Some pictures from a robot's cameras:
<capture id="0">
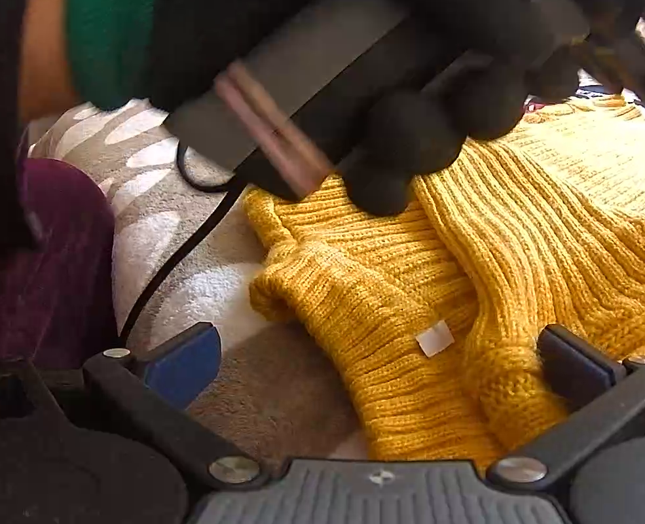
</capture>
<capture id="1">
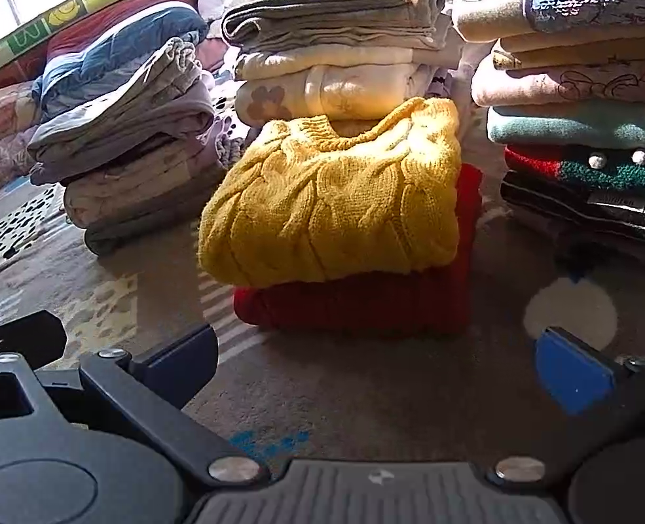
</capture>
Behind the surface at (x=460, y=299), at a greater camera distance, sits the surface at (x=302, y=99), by 0.125 metres.
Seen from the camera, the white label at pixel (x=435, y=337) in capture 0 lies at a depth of 0.173 metres.
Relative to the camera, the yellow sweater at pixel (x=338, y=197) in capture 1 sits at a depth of 0.266 metres.
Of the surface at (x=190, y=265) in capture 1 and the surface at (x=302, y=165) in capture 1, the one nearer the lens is the surface at (x=302, y=165) in capture 1.
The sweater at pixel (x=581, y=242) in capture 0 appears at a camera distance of 0.184 metres.
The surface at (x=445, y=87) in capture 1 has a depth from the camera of 0.403 metres.
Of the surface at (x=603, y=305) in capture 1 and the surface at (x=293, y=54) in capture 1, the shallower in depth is the surface at (x=603, y=305) in capture 1.
